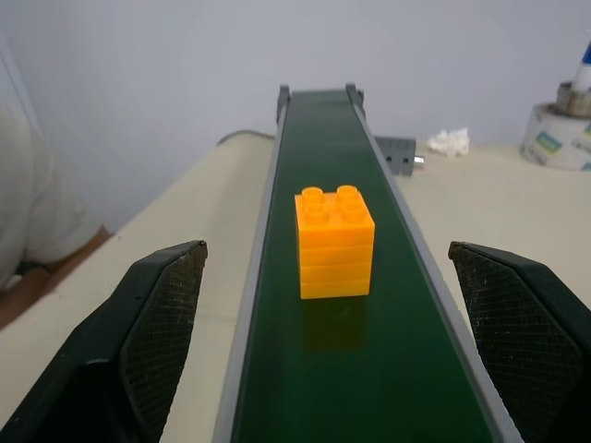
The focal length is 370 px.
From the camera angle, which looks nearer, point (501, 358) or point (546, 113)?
point (501, 358)

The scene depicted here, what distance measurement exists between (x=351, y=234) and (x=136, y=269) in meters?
0.074

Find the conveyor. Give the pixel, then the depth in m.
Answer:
[361, 370], 0.116 m

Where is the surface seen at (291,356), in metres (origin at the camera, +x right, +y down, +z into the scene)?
(-0.001, 0.045, 0.123)

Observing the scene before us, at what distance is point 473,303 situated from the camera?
92mm

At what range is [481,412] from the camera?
103mm

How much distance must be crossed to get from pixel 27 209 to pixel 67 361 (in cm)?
53.7

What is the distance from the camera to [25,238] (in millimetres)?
503

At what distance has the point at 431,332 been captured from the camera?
0.128 metres

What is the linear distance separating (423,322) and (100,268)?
0.956 ft

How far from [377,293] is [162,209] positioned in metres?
0.330

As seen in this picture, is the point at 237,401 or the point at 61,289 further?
the point at 61,289

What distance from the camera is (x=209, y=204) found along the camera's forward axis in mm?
409

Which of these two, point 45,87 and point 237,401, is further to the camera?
point 45,87

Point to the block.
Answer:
(333, 243)

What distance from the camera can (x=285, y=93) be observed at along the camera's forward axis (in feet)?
1.655

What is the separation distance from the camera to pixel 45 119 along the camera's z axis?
84.5cm

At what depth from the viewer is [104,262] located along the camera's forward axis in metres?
0.329

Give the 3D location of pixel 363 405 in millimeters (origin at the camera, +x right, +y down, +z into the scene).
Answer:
(20, 54, 106)
